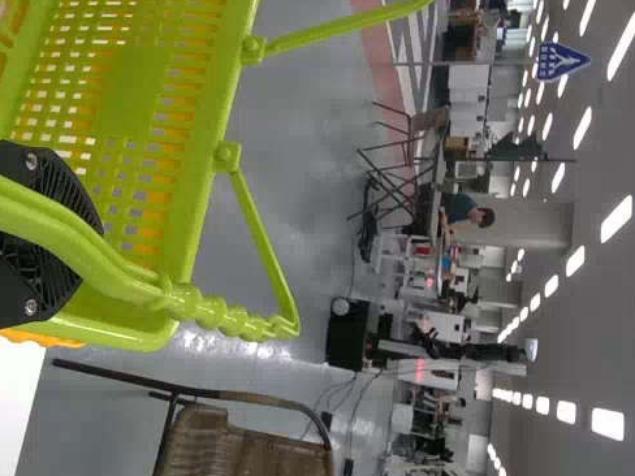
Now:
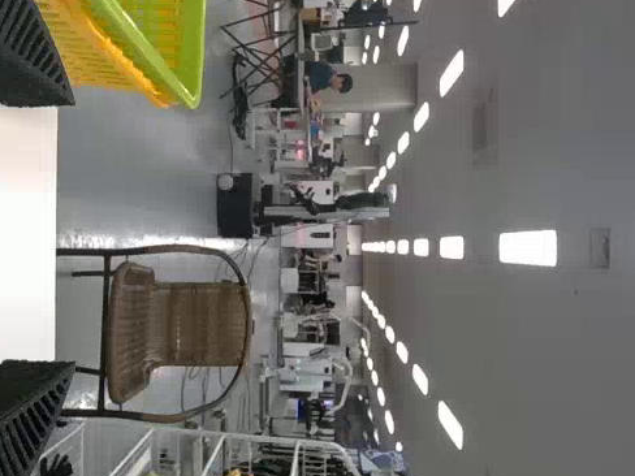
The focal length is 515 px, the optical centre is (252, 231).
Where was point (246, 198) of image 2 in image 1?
[360, 328]
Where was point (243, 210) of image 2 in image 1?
[355, 341]
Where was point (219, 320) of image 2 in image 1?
out of view
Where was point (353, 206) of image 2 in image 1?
[482, 356]
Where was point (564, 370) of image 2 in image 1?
out of view
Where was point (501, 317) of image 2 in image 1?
out of view
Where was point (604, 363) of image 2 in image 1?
out of view
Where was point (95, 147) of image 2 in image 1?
[201, 262]
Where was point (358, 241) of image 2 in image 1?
[488, 384]
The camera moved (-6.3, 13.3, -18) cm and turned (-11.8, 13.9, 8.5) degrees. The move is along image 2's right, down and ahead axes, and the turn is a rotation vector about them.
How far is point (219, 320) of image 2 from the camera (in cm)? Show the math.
In image 1: out of view, so can't triangulate
Depth ≈ 194.2 cm
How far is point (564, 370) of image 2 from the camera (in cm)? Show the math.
In image 1: out of view, so can't triangulate
Depth ≈ 370.4 cm
